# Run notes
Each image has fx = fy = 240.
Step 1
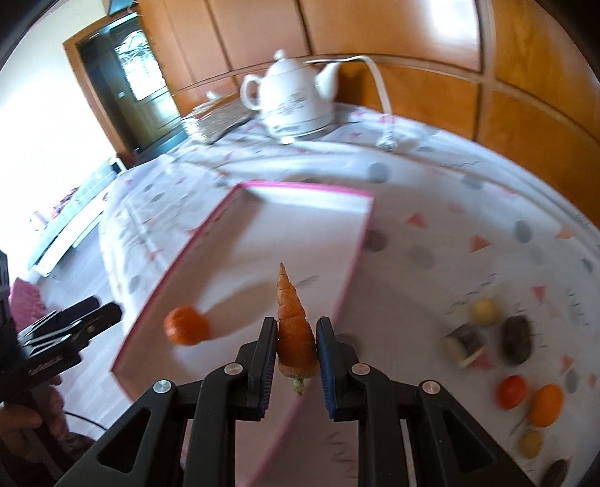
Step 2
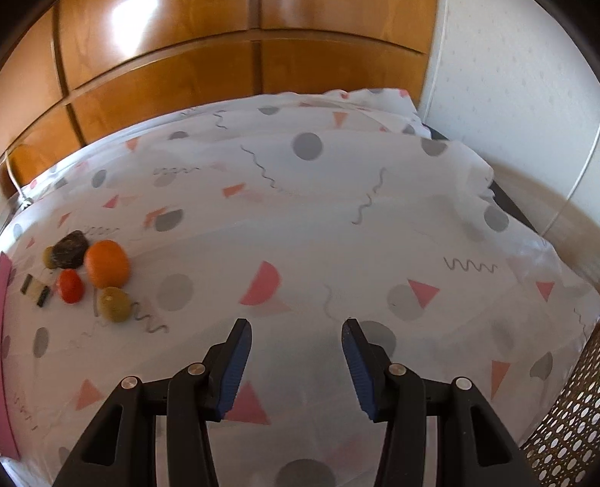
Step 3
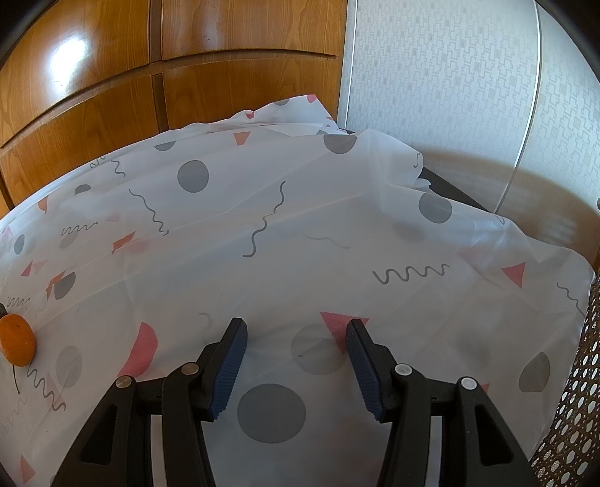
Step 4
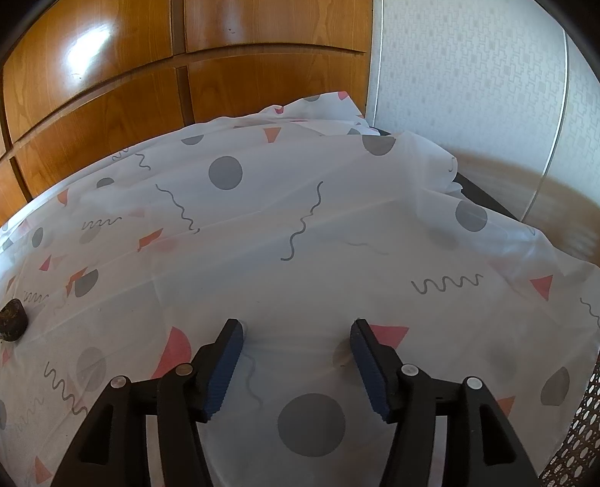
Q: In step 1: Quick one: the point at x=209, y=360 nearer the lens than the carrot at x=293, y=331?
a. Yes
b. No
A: b
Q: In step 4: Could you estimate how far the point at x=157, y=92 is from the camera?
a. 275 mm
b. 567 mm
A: a
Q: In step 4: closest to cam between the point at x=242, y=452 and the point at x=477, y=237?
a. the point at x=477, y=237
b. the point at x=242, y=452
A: b
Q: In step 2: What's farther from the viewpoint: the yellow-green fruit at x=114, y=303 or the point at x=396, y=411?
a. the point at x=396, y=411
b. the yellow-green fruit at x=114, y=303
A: b
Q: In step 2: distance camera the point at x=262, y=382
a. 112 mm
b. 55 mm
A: a
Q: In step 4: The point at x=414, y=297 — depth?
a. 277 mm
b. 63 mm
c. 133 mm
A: c
